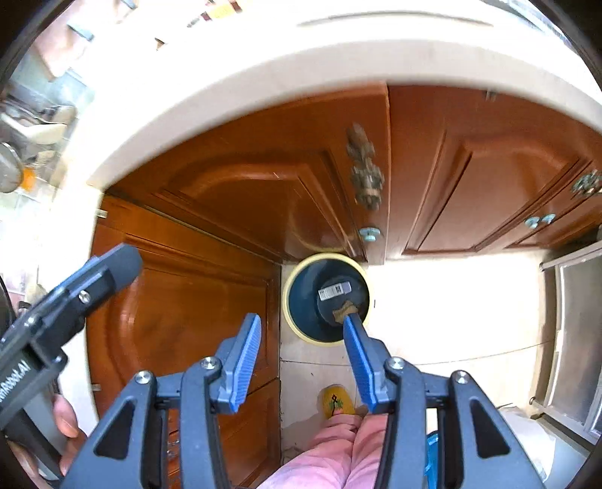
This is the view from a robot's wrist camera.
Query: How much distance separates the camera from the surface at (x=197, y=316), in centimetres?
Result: 42.5cm
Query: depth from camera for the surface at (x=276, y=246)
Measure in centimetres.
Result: 58.6cm
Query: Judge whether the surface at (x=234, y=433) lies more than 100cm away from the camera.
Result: no
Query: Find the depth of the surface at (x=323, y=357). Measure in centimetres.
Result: 77.6cm
